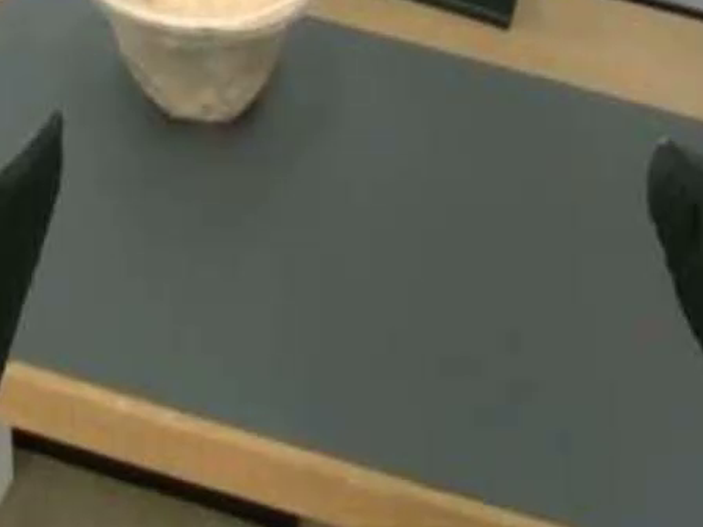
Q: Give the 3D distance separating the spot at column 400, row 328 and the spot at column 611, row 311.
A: 0.125 metres.
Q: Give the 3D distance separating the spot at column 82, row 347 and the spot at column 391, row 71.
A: 0.332 metres.
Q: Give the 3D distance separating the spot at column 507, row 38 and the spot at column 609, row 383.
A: 0.369 metres.
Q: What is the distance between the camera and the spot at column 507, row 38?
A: 0.696 metres.
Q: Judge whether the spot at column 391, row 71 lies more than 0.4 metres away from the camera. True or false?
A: True.
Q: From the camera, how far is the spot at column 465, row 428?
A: 0.346 metres.
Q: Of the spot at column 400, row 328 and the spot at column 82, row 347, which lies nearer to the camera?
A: The spot at column 82, row 347.
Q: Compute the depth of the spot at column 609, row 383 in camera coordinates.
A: 0.386 metres.
